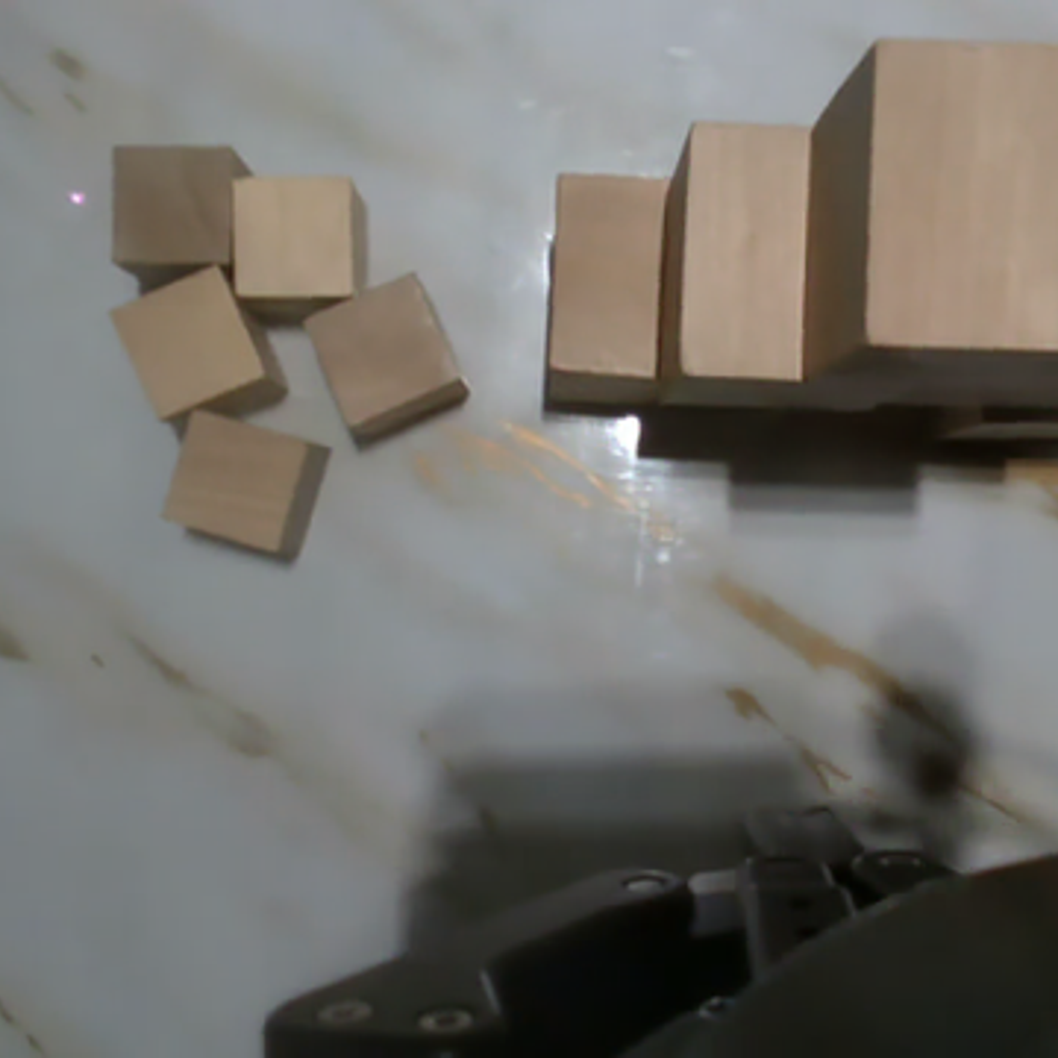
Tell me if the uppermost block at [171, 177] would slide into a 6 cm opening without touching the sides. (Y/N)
Y
